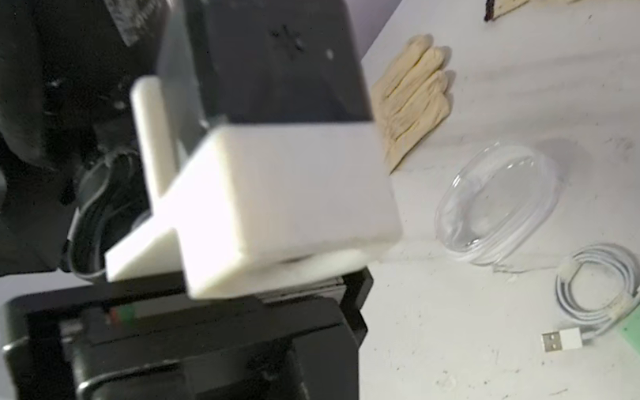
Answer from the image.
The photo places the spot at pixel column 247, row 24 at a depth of 0.091 m.
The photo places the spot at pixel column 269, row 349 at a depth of 0.152 m.
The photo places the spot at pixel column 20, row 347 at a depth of 0.135 m.
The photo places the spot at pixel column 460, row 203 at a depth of 0.468 m.
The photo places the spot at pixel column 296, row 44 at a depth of 0.093 m.
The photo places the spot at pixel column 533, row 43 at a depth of 0.512 m.
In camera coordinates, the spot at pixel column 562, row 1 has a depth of 0.506 m.
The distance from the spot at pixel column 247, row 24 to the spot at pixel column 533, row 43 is 0.489 m.
